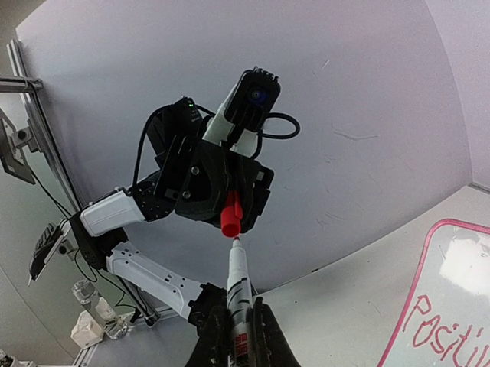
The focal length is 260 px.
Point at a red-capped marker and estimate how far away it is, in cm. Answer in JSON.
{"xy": [232, 213], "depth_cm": 15.5}
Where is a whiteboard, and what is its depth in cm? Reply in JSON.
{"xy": [441, 330], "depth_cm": 16.0}
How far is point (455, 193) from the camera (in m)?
0.586
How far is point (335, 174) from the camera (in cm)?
59.5
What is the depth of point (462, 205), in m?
0.528
